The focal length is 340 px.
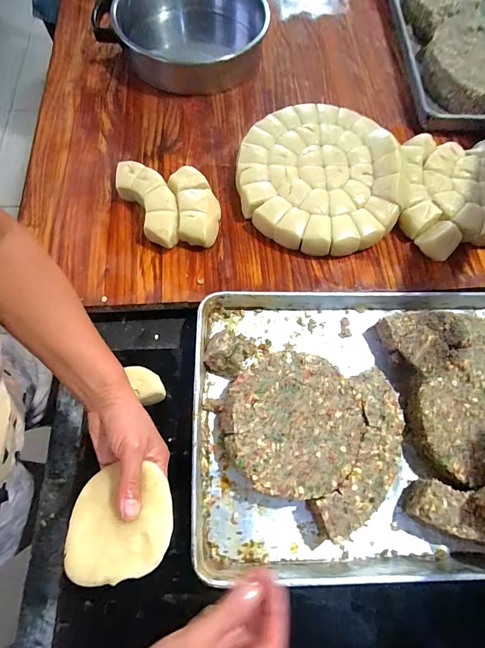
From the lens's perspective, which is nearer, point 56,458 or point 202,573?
point 202,573

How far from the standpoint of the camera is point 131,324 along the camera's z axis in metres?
0.594

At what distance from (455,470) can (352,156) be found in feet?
1.759

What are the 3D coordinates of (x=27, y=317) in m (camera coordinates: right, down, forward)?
(-0.209, -0.007, 0.329)

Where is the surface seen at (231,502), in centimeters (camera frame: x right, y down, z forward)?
(-1.5, 25.5, 48.5)

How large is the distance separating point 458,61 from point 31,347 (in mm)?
986

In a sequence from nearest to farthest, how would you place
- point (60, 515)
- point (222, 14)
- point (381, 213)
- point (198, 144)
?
1. point (60, 515)
2. point (381, 213)
3. point (198, 144)
4. point (222, 14)

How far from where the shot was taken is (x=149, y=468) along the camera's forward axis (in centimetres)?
33.0

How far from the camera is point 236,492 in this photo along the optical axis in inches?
19.24

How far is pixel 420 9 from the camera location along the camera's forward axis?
32.93 inches

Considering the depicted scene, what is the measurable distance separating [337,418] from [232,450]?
0.155 meters

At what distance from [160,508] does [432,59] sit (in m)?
1.025

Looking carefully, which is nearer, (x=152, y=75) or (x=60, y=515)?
(x=60, y=515)

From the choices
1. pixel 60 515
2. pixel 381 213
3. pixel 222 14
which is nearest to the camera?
pixel 60 515

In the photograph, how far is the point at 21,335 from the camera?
341 millimetres

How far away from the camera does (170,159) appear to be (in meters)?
0.643

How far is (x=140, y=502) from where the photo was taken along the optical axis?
0.308 metres

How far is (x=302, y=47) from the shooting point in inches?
31.67

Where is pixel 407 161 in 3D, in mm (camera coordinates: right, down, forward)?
(303, -297, 621)

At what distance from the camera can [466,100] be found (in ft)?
2.335

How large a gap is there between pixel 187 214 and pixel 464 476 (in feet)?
1.890

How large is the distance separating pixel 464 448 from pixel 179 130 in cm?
77.4

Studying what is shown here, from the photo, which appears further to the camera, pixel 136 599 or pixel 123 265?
pixel 123 265
